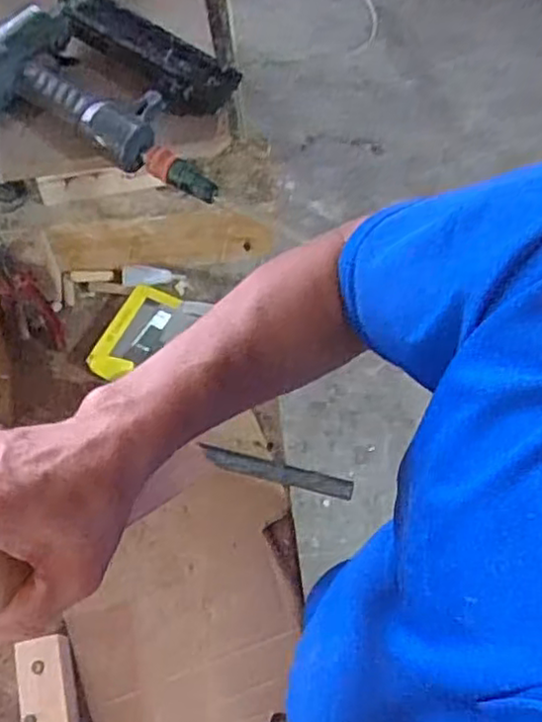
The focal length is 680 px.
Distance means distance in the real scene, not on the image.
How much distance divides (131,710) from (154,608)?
10.1 cm

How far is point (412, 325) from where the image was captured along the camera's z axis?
37.6 centimetres

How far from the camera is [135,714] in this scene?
0.635 metres

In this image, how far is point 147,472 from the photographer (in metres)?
0.371

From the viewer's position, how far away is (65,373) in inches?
31.88

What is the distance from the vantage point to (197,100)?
0.727 metres

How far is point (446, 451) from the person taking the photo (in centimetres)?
32.8

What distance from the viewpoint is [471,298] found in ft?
1.072

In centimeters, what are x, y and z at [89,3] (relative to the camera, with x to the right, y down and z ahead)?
(-19.5, -37.4, 76.1)

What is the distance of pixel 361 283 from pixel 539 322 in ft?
0.470

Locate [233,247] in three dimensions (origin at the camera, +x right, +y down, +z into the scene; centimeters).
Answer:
(-4.8, -13.5, 85.8)

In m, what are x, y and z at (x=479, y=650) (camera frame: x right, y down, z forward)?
(0.084, 0.118, 0.274)

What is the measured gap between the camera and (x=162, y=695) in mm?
645

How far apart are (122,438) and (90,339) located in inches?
20.08

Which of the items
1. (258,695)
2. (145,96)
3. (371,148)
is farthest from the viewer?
(371,148)

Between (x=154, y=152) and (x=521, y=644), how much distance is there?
1.815 feet

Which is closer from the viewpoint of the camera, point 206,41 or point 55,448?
point 55,448

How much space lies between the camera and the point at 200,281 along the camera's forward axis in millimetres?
869

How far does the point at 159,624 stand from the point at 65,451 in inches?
15.61

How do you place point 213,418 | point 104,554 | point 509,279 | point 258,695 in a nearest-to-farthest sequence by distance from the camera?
point 509,279 → point 104,554 → point 213,418 → point 258,695

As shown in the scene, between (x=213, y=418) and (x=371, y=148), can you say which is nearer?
(x=213, y=418)

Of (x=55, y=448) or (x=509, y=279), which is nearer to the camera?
(x=509, y=279)

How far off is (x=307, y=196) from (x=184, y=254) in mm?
1132
